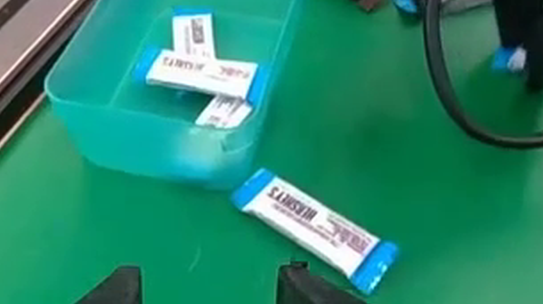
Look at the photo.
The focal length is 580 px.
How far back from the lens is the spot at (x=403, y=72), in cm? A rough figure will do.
43 cm.
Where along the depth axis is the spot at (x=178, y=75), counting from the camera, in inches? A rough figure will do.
15 in.
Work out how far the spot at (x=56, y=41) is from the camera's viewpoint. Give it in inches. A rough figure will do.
17 in.
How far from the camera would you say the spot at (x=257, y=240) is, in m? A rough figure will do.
0.34 m.
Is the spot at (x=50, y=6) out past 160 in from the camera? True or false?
False.
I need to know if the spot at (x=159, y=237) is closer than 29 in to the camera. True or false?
True.
